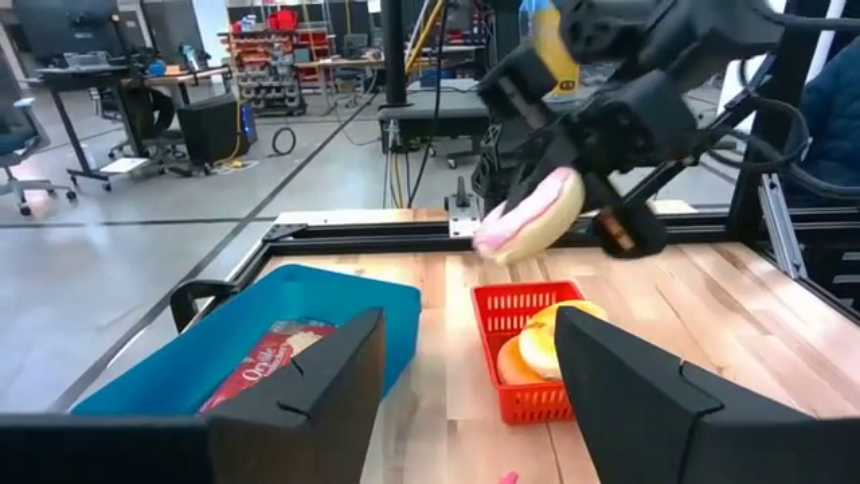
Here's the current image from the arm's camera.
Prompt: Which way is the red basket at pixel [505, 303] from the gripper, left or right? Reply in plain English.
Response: In this image, the red basket sits on the gripper's right.

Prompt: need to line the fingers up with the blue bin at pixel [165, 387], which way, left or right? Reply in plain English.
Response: Compared with the jaws, the blue bin at pixel [165, 387] is off to the left.

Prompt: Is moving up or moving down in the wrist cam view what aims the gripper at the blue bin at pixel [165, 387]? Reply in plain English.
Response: In the camera picture, the jaws need to travel toward the blue bin at pixel [165, 387] by going down.

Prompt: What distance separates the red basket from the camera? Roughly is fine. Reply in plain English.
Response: The red basket appears at a camera distance of 18 in.

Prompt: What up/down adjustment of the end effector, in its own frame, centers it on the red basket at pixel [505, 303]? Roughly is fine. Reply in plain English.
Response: In the gripper's own frame, the vertical correction needed to align with the red basket at pixel [505, 303] is 6 in down.

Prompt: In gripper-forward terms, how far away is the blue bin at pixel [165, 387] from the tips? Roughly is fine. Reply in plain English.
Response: The axial distance from the jaws to the blue bin at pixel [165, 387] is 9 in.

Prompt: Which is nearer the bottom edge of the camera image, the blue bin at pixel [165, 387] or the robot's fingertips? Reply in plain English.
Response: The blue bin at pixel [165, 387] is closer to the bottom edge than the robot's fingertips.

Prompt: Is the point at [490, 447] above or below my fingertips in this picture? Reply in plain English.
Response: The point at [490, 447] appears below the fingertips in the picture.

